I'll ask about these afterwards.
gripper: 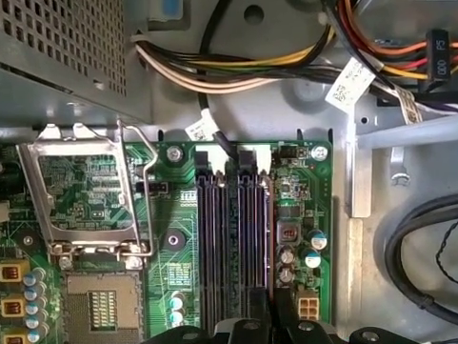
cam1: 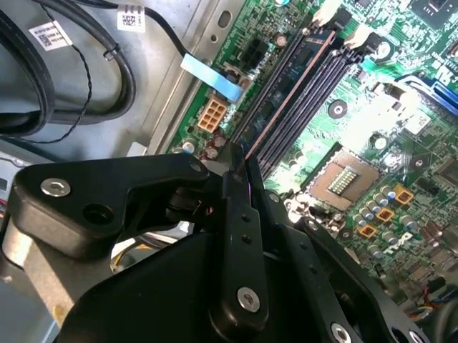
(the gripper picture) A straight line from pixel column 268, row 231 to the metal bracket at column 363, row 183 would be fifty-seven millimetres long.
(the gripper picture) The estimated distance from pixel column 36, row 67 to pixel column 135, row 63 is eighty-six millimetres.
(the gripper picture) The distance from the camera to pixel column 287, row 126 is one hundred ninety-six millimetres.
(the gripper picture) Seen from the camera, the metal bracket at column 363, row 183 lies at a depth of one hundred ninety-two millimetres.
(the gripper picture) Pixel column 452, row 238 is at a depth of one hundred ninety-nine millimetres.
